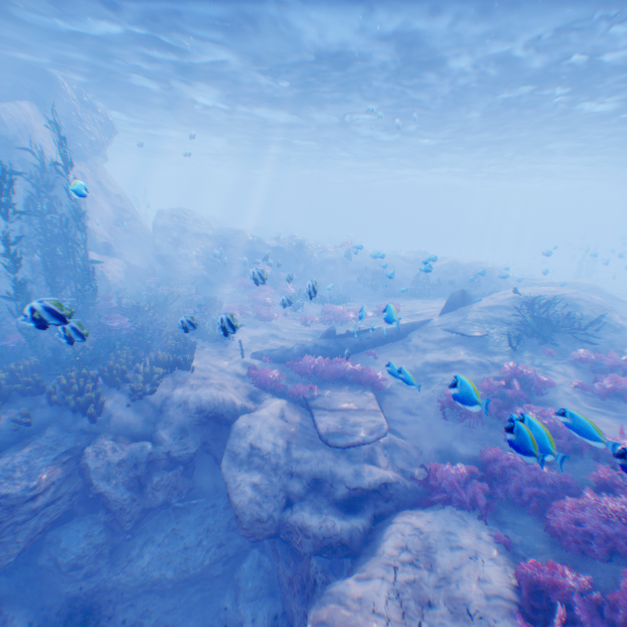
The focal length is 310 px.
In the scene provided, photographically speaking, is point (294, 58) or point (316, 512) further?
point (294, 58)

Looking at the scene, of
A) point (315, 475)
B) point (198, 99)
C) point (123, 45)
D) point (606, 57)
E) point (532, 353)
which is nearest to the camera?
point (315, 475)

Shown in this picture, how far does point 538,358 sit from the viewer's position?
10.8 meters

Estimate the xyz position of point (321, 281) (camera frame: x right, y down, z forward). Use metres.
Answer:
(0.67, -2.55, 25.06)

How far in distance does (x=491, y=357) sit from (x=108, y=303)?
1568cm

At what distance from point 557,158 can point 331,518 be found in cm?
4179

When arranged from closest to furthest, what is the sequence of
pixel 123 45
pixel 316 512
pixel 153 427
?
pixel 316 512 < pixel 153 427 < pixel 123 45

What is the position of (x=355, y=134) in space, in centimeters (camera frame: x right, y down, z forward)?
(374, -1606, 2816)

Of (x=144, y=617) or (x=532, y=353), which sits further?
(x=532, y=353)

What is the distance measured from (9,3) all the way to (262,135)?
20750 millimetres

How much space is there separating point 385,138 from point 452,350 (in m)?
24.4

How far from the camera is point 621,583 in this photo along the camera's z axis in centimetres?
471

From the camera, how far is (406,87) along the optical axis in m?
17.3

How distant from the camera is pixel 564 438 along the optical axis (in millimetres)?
7496

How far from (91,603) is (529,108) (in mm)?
29819

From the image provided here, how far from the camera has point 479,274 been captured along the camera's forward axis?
1506 cm

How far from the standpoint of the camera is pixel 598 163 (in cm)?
3431

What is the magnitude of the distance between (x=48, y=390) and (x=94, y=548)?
413 centimetres

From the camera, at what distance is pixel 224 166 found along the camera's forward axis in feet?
181

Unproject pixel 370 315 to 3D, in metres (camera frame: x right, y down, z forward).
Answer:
(3.22, 0.14, 17.62)

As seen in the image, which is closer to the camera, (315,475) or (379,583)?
(379,583)

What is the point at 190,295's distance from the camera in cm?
1841

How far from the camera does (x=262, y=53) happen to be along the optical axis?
567 inches
